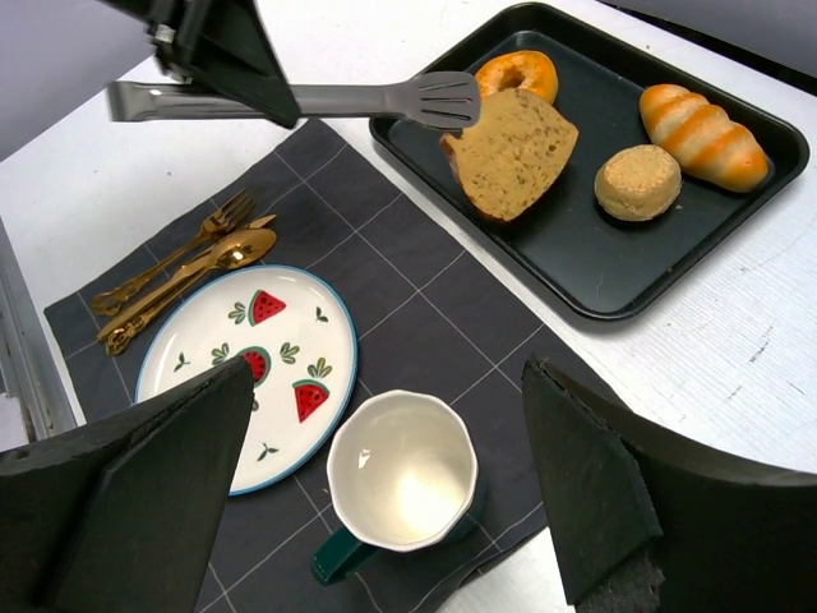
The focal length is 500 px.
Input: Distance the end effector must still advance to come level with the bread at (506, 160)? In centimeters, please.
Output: The along-axis distance from the fingertips to the bread at (506, 160) works out to 27.4 centimeters.
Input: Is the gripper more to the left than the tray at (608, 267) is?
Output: Yes.
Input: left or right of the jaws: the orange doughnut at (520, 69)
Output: The orange doughnut at (520, 69) lies to the gripper's right.
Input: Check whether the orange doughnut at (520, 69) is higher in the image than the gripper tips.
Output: Yes.
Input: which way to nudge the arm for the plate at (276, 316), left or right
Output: Horizontally, the plate at (276, 316) is offset from the gripper to the left.
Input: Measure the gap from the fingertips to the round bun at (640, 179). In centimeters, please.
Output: The gap from the gripper tips to the round bun at (640, 179) is around 33.5 centimeters.
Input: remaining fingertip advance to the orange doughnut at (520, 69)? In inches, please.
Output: Only counting the approach direction, the orange doughnut at (520, 69) is forward of the fingertip plane by 16.3 inches.
